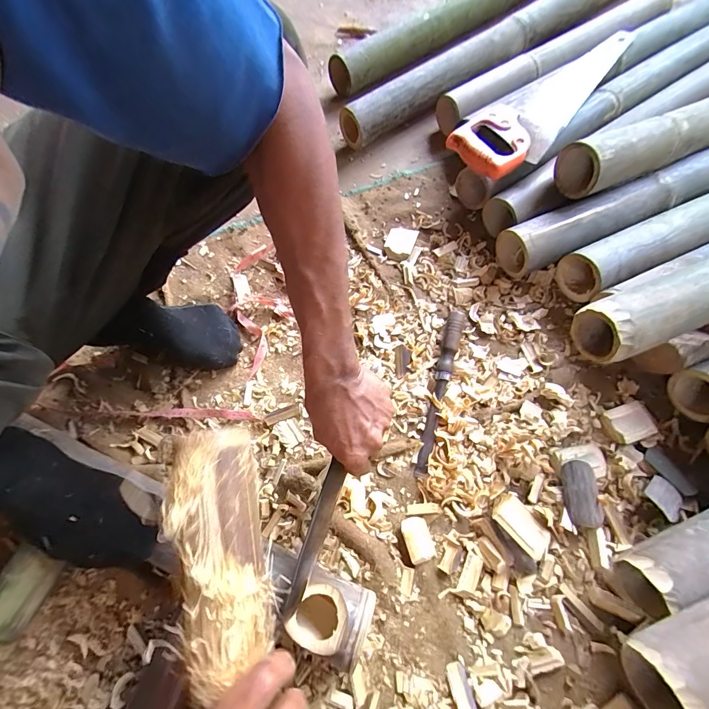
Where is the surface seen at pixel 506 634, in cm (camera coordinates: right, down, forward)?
(17.3, 32.0, 39.9)

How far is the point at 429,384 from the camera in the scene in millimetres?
508

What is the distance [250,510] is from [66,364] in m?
0.45

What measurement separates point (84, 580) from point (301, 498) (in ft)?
0.95

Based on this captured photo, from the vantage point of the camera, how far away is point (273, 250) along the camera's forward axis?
60.7cm

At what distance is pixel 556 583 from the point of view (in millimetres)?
413

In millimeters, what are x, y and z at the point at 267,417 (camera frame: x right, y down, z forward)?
(-126, 90, 504)

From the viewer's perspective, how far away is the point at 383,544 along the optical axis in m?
0.44

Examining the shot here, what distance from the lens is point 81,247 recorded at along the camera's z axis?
0.33 meters

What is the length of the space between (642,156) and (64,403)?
36.80 inches

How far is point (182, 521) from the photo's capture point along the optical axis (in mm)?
259

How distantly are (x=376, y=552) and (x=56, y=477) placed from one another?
371 mm

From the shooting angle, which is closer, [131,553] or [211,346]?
[131,553]

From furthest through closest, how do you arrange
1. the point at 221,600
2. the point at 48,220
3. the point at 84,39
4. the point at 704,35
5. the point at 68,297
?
the point at 704,35 > the point at 68,297 > the point at 48,220 > the point at 221,600 > the point at 84,39

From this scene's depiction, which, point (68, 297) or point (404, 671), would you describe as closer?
point (68, 297)

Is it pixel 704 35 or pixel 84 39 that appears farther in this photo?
pixel 704 35

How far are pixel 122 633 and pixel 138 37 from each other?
57.3 cm

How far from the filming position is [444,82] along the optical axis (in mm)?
662

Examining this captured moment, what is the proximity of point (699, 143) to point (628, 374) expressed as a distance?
39.9cm

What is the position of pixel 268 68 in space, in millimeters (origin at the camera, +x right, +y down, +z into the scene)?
(-56, -187, 228)

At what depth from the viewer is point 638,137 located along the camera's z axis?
512 millimetres

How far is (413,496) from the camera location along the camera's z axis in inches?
18.16

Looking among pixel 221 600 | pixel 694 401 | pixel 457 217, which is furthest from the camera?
pixel 457 217
